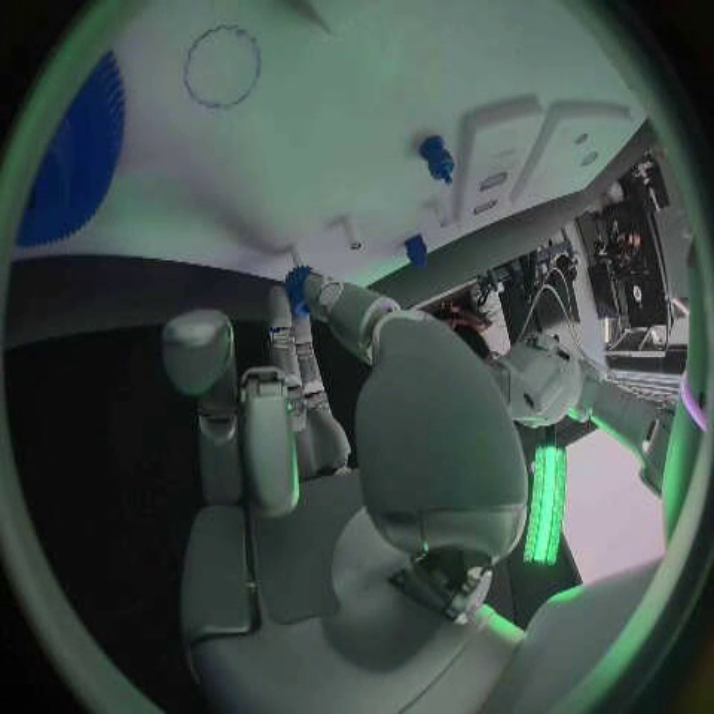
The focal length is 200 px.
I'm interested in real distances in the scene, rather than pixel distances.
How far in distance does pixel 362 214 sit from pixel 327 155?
0.056 meters

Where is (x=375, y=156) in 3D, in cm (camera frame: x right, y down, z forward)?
(1.2, -8.1, 8.2)

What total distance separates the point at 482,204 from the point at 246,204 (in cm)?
18.4

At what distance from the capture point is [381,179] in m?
0.099

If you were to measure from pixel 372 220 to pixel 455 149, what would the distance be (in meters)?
0.071

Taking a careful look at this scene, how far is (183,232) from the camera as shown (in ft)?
0.235

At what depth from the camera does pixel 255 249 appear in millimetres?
114

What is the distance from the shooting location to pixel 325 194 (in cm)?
9.7

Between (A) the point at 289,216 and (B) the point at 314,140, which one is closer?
(B) the point at 314,140

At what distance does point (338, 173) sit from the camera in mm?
86

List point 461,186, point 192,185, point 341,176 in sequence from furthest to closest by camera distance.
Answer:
point 461,186 → point 341,176 → point 192,185

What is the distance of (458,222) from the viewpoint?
164 mm

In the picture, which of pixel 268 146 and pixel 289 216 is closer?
pixel 268 146

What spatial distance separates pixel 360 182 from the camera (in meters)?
0.097

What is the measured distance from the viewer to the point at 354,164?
8.3 cm

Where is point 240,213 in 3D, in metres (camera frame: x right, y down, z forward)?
(-0.056, -0.058, 0.083)

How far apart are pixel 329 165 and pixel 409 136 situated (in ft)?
0.137

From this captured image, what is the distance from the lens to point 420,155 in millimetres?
87

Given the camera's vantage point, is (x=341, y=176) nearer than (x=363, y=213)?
Yes

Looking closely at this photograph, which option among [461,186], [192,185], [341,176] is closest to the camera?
[192,185]

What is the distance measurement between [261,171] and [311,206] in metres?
0.038

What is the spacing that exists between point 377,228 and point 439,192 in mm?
54

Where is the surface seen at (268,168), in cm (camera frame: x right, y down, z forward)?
(-3.6, -6.5, 6.8)
